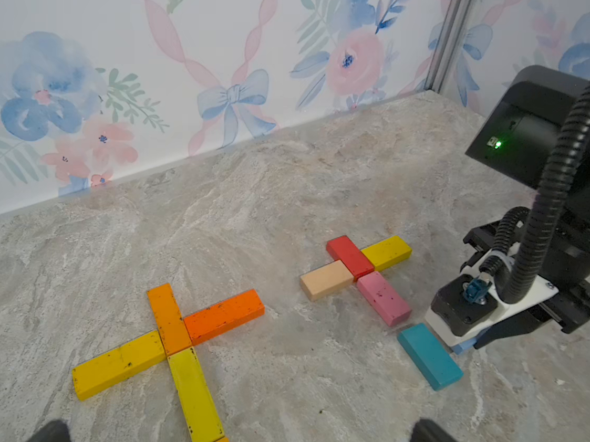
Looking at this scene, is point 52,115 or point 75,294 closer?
point 75,294

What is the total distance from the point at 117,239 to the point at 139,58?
259 mm

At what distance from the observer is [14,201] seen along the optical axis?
0.508 meters

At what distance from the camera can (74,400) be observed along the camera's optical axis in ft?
1.033

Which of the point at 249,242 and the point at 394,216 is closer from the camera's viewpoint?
the point at 249,242

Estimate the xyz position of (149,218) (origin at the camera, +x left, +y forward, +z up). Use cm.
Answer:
(21.8, 50.0, 0.3)

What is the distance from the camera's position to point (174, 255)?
17.95 inches

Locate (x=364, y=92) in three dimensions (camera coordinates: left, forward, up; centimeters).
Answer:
(-14.3, 80.4, 25.9)

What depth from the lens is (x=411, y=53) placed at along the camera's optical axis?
2.680 ft

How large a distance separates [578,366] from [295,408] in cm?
29.5

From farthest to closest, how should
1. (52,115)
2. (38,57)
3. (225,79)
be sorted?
(225,79), (52,115), (38,57)

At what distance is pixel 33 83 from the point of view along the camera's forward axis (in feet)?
1.467

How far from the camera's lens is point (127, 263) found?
43.9cm

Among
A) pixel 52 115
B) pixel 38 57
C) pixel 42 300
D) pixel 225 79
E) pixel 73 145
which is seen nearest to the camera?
pixel 42 300

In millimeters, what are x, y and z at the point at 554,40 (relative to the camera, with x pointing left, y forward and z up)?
(-443, 701, 294)

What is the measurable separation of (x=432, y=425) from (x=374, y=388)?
0.294m

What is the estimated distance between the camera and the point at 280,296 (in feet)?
1.400

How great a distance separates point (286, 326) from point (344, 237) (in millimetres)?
149

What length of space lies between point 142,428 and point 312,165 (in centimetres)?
44.9

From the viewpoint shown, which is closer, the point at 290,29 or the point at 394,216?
the point at 394,216

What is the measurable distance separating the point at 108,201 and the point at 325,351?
15.15 inches

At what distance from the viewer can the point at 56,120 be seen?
1.598 ft

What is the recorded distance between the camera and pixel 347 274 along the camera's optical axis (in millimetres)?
443
